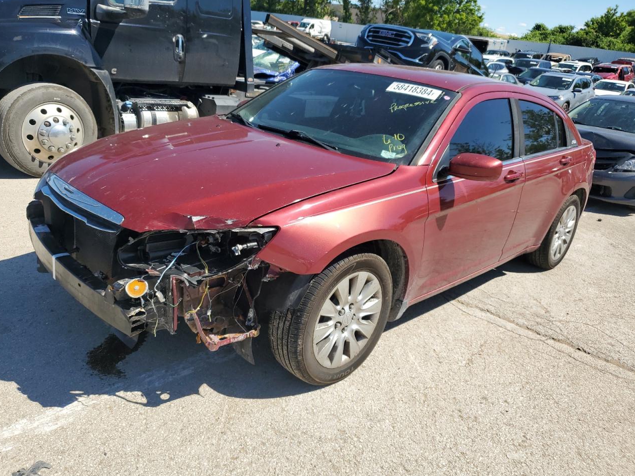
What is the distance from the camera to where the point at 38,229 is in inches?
128

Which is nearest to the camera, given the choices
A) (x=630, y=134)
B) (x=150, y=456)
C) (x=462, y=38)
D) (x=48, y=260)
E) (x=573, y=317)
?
(x=150, y=456)

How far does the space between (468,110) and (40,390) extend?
3086mm

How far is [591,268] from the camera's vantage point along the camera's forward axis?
19.1 ft

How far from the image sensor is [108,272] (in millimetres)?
2867

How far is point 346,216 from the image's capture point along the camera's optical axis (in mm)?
2920

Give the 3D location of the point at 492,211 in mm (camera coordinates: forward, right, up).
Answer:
(3940, 1237, 190)

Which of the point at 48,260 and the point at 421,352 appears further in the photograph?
the point at 421,352

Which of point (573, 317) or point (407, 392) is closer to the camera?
point (407, 392)

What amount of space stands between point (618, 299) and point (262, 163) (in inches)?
147

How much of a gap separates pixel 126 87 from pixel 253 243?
5.49 meters

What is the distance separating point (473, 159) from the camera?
11.0ft

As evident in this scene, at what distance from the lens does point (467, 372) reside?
362 centimetres

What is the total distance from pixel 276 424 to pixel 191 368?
2.17 feet

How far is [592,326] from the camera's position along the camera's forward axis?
4.50m

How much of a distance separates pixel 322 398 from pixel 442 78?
240cm

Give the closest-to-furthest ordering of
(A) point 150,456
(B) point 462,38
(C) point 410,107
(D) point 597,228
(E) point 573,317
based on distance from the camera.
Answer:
(A) point 150,456
(C) point 410,107
(E) point 573,317
(D) point 597,228
(B) point 462,38

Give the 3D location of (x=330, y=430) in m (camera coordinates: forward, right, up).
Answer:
(2.91, 0.07, -1.00)

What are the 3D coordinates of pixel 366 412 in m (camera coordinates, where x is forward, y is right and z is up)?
(3.08, 0.27, -0.96)

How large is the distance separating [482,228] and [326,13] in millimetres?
68180

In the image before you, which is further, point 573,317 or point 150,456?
point 573,317

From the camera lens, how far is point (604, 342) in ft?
14.0

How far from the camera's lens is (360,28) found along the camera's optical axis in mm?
52709
